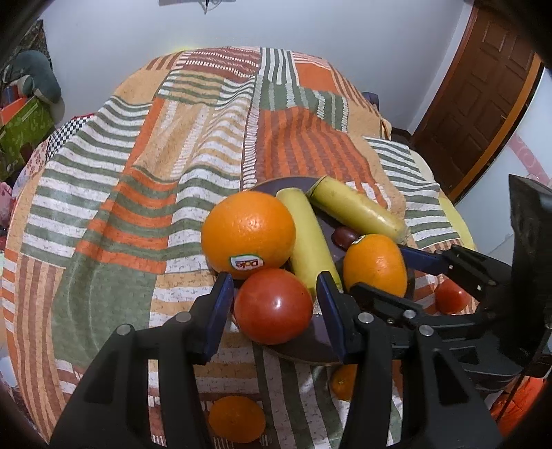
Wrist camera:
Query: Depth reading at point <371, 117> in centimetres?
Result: 44.2 cm from the camera.
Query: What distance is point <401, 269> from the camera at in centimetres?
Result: It's about 13.5 cm away.
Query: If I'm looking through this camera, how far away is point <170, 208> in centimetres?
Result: Estimated at 19.6 cm.
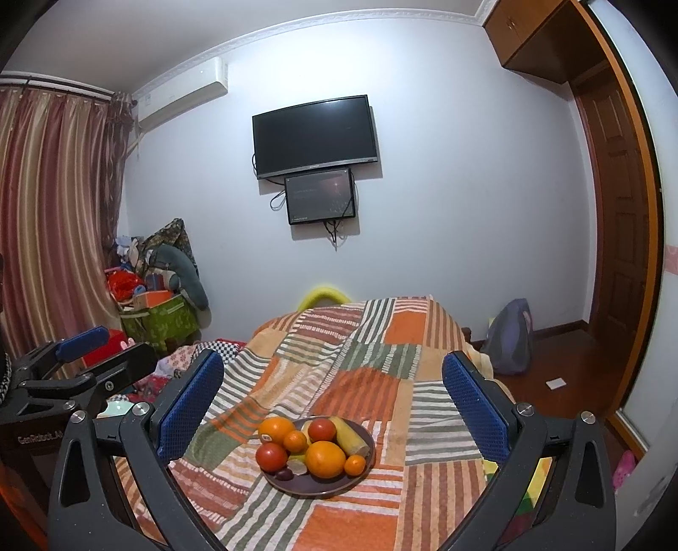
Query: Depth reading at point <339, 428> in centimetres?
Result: 38.9 cm from the camera.
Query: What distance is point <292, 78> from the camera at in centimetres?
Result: It's about 132.0 cm away.
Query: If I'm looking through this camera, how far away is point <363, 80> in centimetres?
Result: Estimated at 127.2 cm.
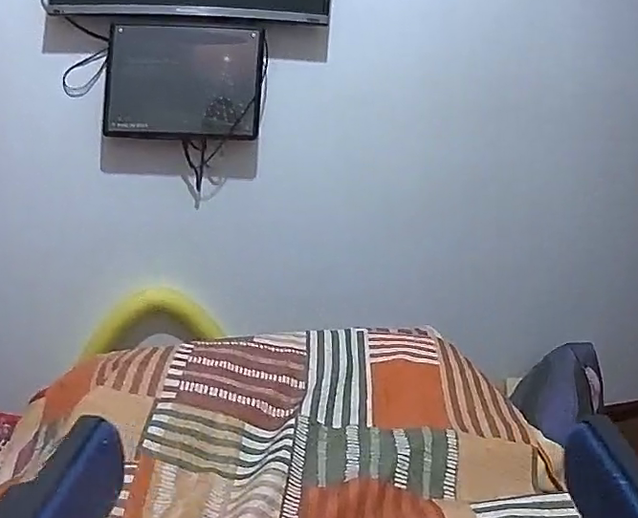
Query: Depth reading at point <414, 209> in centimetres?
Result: 164.3 cm from the camera.
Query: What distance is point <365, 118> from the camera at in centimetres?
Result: It's about 155.8 cm away.
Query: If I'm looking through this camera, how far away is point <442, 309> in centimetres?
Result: Estimated at 172.9 cm.
